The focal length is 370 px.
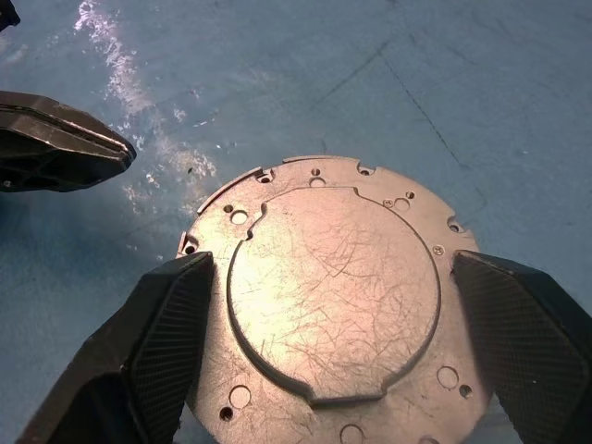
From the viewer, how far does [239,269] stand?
0.099 m

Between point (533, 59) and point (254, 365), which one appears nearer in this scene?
point (254, 365)

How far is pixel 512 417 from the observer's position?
0.077 meters

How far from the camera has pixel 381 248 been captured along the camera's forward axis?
10.1cm

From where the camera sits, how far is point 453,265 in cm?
10.1

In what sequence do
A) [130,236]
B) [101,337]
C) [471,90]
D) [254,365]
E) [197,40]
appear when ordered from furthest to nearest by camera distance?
1. [197,40]
2. [471,90]
3. [130,236]
4. [254,365]
5. [101,337]

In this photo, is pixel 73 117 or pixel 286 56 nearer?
pixel 73 117

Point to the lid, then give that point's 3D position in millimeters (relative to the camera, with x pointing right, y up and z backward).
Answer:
(333, 296), at (10, -19, -94)

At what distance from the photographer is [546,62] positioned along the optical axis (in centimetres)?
20.6

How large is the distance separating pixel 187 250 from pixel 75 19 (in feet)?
0.735

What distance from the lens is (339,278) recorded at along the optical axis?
9.6cm

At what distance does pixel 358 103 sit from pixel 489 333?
0.144 meters

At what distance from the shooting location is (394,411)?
82mm

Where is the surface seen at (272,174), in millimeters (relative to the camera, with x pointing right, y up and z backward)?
(-7, 16, -120)

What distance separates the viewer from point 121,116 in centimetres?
19.3

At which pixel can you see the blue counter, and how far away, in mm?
(416,83), 201 mm

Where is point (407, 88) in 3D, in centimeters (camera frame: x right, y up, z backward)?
(6.3, 7.5, -20.0)

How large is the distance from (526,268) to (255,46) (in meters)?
0.196

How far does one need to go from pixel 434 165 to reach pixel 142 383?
156 millimetres
